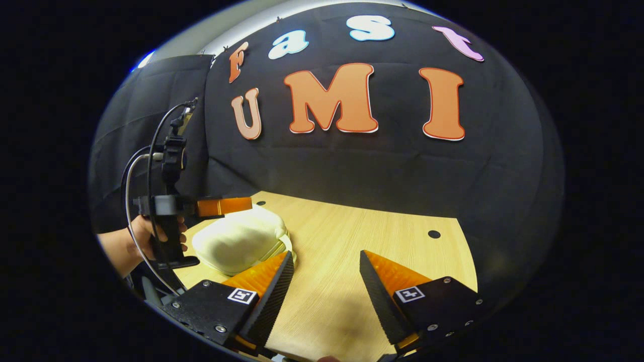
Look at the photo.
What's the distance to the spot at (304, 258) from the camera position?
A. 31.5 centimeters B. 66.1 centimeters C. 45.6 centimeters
C. 45.6 centimeters
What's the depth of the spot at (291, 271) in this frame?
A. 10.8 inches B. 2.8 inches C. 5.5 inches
C. 5.5 inches
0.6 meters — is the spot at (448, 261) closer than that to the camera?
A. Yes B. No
A. Yes
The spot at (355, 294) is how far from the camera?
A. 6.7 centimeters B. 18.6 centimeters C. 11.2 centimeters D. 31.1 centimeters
D. 31.1 centimeters
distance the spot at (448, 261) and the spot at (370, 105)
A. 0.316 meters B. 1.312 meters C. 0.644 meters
C. 0.644 meters
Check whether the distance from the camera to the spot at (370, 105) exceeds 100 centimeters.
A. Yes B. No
B. No
